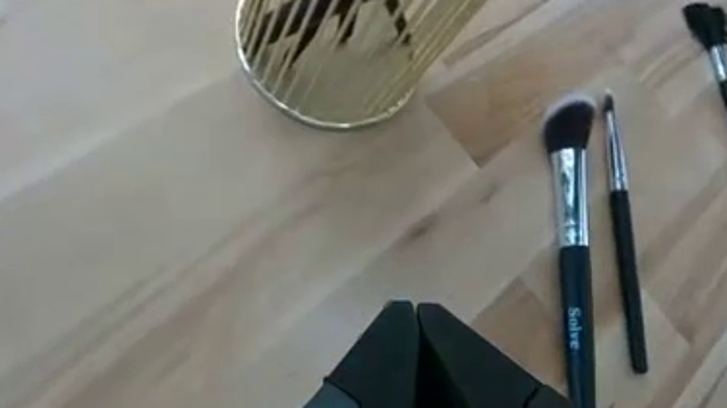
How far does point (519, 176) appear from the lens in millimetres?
277

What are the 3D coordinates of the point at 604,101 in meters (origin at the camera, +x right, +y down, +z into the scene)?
(0.119, -0.050, 0.311)

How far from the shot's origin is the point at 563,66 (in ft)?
1.013

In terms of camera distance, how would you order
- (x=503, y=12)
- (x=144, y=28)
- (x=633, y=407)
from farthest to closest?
(x=503, y=12) → (x=633, y=407) → (x=144, y=28)

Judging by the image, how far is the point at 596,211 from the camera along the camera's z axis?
0.287 m

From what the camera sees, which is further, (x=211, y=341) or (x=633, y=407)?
(x=633, y=407)

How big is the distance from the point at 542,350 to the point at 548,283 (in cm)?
2.9

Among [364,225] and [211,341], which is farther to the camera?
[364,225]

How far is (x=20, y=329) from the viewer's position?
0.191 meters

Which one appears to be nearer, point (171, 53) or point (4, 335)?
point (4, 335)

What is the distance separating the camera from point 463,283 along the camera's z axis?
0.819 feet

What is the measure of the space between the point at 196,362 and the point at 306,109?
10.4cm

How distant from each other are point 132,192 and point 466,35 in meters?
0.166

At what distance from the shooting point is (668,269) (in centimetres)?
29.0

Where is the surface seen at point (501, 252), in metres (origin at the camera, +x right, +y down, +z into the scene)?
(0.058, 0.020, 0.261)

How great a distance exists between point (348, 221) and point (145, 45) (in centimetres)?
10.0

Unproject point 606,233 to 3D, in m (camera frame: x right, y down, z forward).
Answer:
(0.110, 0.013, 0.284)

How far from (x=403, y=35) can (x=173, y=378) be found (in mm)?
138

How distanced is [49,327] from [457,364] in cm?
15.9

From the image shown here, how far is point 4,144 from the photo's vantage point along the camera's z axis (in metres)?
0.207

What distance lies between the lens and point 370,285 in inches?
9.27

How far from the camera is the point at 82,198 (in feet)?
0.689

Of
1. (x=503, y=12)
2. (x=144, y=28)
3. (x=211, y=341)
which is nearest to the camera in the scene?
(x=211, y=341)
